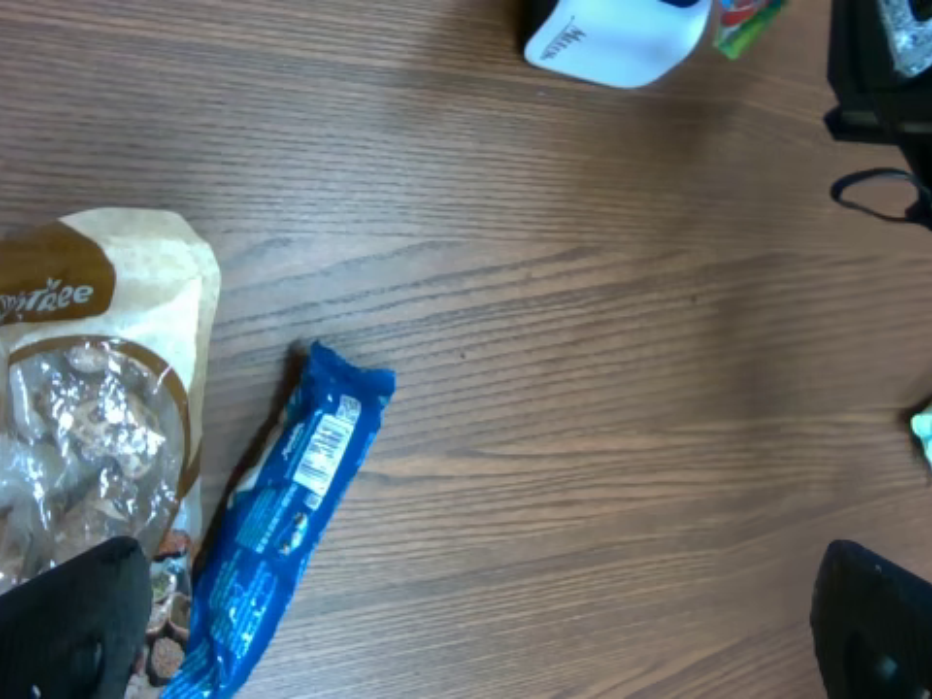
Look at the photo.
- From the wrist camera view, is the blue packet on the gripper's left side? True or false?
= True.
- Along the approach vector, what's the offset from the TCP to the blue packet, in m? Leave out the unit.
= 0.162
